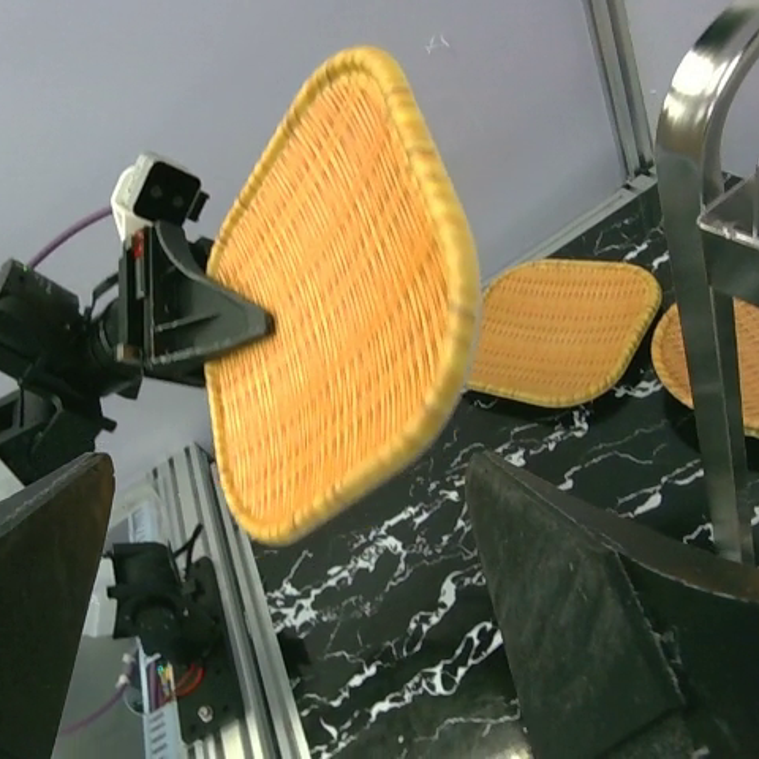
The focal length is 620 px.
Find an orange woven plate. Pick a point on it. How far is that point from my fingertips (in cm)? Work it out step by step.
Where the fingertips would meet: at (288, 467), depth ≈ 14.9 cm
Orange woven plate: at (343, 236), depth ≈ 28.4 cm
Ahead = object depth − fingertip depth = 28.4 − 14.9 = 13.5 cm
Right of the fingertips ≈ 2.4 cm
Down from the fingertips ≈ -8.8 cm
Distance = √(ahead² + right² + down²) = √(13.5² + 2.4² + (-8.8)²) = 16.3 cm
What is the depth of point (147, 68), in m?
0.625
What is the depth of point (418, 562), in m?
0.602
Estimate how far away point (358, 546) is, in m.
0.651
